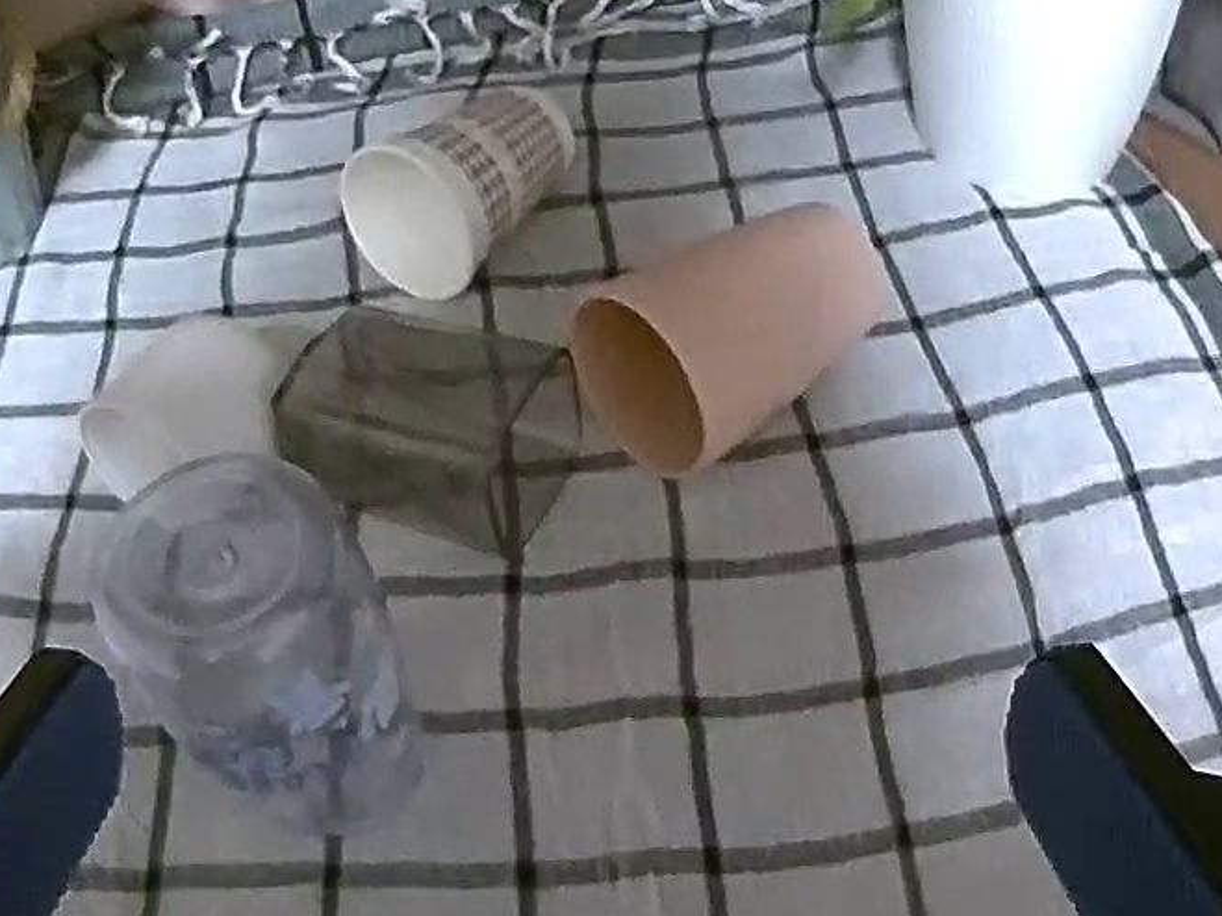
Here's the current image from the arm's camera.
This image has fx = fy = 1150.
Does the white paper cup at pixel (427, 204) measure wider than 0.03 metres across?
[A] No [B] Yes
Answer:
B
What does the white paper cup at pixel (427, 204) measure lengthwise?
[A] 0.387 metres [B] 0.201 metres [C] 0.746 metres [D] 0.104 metres
Answer:
D
Work out how far the white plant pot is from the camera's viewpoint.
[A] 0.429 metres [B] 0.213 metres [C] 0.302 metres
Answer:
A
From this vantage point, how far off is the white paper cup at pixel (427, 204)?
[A] 0.464 metres [B] 0.273 metres [C] 0.160 metres
Answer:
A
